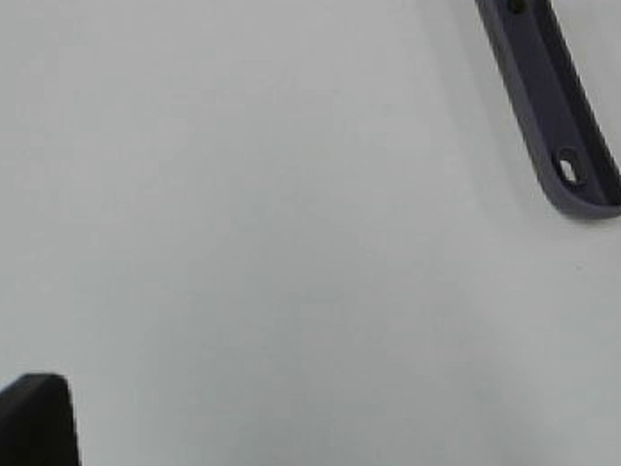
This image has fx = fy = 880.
In this image, the depth of the point at [34, 427] is roughly 0.106 m.
How much farther the point at [309, 16] is than the point at [434, 411] from the camera: 0.090 m.
The depth of the point at [584, 268] is 0.370 m.
